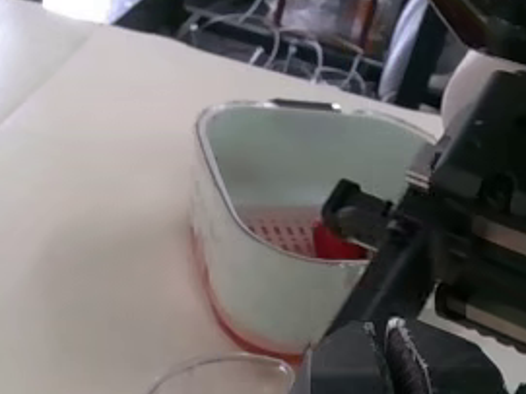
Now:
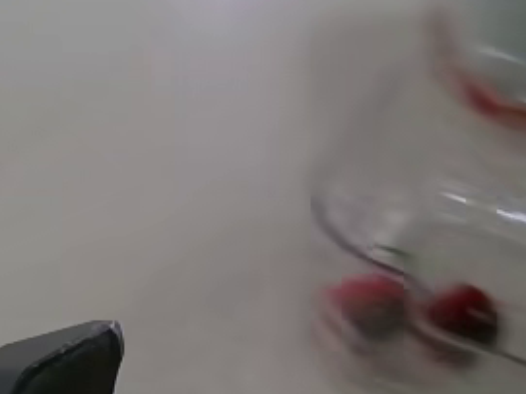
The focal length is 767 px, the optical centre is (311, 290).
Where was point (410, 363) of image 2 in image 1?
out of view
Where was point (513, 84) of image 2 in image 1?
[273, 333]
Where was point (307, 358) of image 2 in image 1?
out of view
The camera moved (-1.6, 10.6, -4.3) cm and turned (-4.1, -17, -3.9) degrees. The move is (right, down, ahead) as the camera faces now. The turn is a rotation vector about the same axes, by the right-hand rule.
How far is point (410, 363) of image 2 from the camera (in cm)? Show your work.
Match in image 1: out of view, so can't triangulate
Depth ~ 28.3 cm
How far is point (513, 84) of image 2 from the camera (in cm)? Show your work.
Match in image 1: (273, 333)
Lens distortion: small
Without the rotation = (273, 333) rotated by (4.1, 17, 3.9) degrees = (503, 283)
Parallax in y = 283 - 84 = 199 px
Pixels from centre = 283 - 290 = -7 px
Depth = (focal length * move down - pixels from centre * move ahead) / parallax = (767 * 10.6 - (-7) * (-4.3)) / 199 = (8130.2 - 30.1) / 199 = 8100.1 / 199 = 40.7 cm
